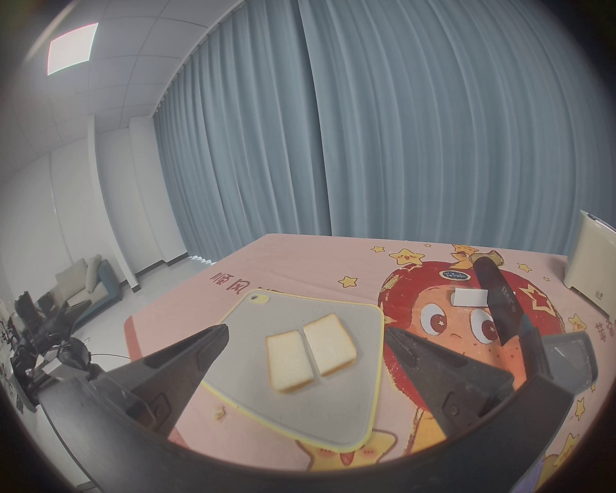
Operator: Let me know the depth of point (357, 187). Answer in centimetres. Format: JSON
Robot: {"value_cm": 90.8}
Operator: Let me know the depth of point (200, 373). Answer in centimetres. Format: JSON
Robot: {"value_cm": 6.1}
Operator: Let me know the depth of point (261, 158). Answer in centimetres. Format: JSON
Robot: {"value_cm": 116.6}
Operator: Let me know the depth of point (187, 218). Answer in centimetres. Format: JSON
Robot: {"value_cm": 225.9}
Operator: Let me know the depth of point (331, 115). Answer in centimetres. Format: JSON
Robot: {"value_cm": 78.0}
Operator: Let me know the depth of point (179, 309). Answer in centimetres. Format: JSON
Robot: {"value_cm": 30.0}
